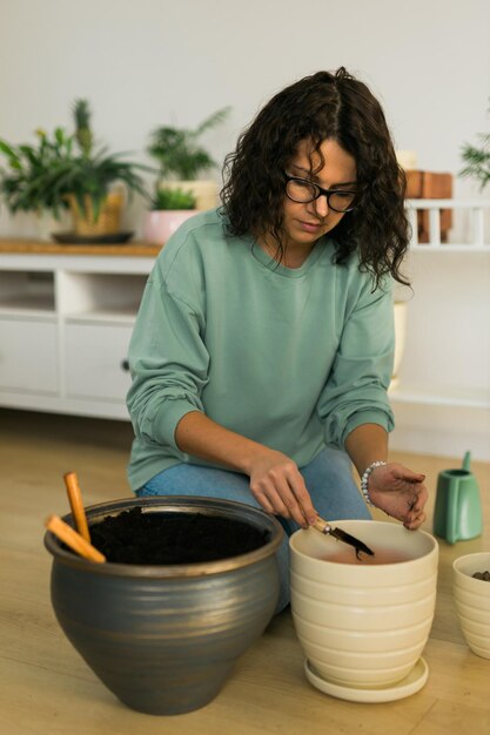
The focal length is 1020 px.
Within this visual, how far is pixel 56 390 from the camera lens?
3154mm

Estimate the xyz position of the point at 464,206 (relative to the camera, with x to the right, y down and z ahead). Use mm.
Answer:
(566, -417, 2623)

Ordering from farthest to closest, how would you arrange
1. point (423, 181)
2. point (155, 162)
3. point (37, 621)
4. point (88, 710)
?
1. point (155, 162)
2. point (423, 181)
3. point (37, 621)
4. point (88, 710)

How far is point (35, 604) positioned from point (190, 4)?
212 centimetres

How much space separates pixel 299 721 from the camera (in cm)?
145

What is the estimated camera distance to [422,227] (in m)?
2.74

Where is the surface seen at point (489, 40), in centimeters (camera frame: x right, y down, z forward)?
(69, -92, 286)

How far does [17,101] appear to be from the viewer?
3613 mm

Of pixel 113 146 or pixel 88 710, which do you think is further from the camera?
pixel 113 146

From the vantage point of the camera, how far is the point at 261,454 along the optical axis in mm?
1534

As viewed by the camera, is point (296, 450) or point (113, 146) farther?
point (113, 146)

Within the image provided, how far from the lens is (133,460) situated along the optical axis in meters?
1.88

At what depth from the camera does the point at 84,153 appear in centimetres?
326

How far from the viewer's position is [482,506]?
260 centimetres

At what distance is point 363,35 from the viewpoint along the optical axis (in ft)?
9.89

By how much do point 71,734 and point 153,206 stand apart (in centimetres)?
210

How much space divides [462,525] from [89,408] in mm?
1280

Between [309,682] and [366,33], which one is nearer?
[309,682]

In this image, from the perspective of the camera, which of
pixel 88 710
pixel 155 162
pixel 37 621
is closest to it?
pixel 88 710

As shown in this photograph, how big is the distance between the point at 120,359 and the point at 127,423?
1.88ft

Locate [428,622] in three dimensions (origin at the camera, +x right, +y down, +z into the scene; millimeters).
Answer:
(263, 366, 1458)

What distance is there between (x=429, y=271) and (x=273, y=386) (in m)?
1.35

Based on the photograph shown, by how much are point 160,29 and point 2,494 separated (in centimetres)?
162
